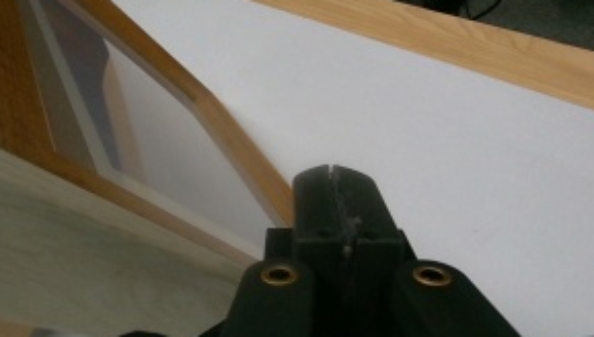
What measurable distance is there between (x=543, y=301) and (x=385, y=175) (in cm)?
10.9

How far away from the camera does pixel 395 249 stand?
0.263 feet

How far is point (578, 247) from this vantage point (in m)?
0.228

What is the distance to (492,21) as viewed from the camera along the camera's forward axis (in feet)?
5.099

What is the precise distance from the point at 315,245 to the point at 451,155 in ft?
0.739

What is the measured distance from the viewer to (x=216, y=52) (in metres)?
0.412

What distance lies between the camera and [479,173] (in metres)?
0.271

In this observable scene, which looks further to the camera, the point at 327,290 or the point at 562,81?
the point at 562,81

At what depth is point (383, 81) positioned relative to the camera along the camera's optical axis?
0.349m

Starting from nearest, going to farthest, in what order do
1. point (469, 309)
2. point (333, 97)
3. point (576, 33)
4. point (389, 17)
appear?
point (469, 309) < point (333, 97) < point (389, 17) < point (576, 33)

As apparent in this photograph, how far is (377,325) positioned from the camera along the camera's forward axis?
0.082 meters

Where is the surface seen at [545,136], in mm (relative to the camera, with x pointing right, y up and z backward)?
(156, 20, -285)

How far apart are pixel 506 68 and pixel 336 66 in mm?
138

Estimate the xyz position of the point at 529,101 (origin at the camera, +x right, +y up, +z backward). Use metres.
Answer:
(0.158, 0.045, -0.310)

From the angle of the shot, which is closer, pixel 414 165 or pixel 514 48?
pixel 414 165

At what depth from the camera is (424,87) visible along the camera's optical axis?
336 millimetres

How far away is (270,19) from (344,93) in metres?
0.147

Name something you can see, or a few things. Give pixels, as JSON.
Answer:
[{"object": "glass pane", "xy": [149, 138]}]
